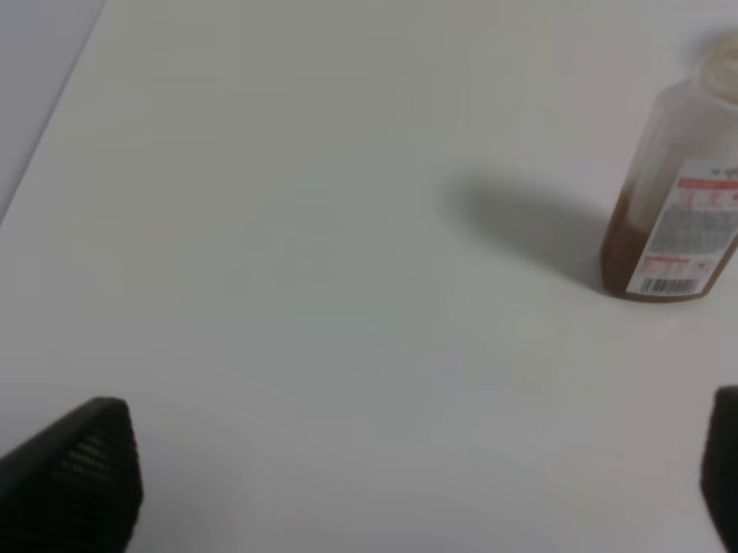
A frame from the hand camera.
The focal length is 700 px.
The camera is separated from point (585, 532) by 12.4 inches.
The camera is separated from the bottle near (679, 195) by 13.2 inches.
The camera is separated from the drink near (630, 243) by 14.6 inches.
